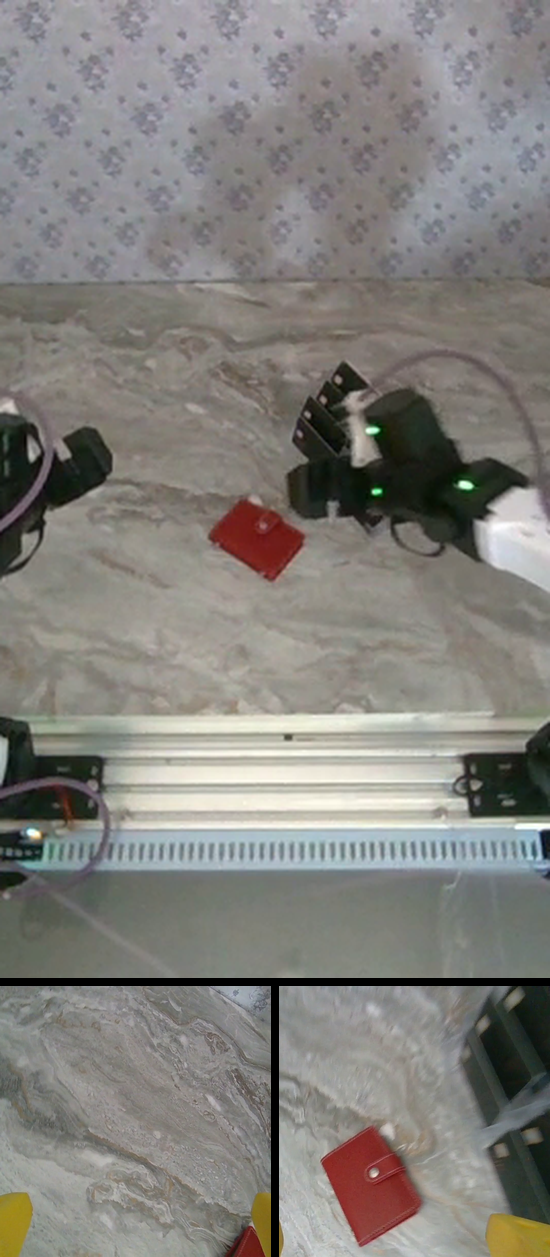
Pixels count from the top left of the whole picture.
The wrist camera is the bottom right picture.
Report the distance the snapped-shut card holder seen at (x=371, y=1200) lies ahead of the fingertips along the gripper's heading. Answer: About 4.9 inches, forward only.
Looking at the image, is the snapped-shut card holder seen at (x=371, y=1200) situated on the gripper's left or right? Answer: Looks like left.
